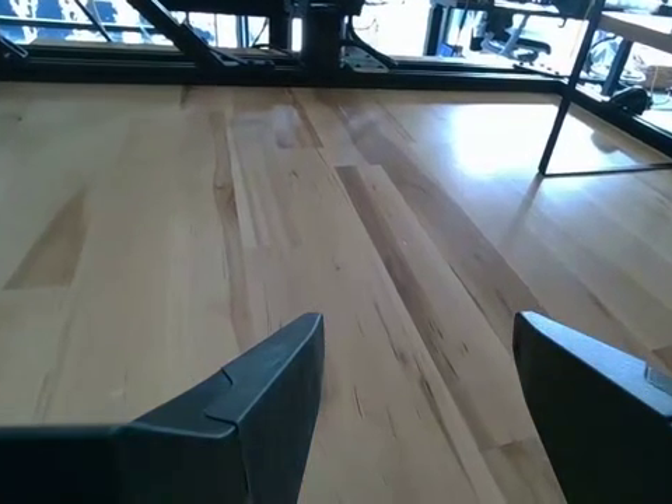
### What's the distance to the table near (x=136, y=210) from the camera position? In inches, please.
~13.2 inches.

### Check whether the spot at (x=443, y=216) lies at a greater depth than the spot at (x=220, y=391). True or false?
True.

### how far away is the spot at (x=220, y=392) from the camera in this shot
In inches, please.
~2.7 inches.

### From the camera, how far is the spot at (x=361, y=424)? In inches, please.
~8.0 inches.

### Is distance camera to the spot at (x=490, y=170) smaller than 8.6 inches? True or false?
False.

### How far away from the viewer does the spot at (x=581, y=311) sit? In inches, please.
~10.8 inches.

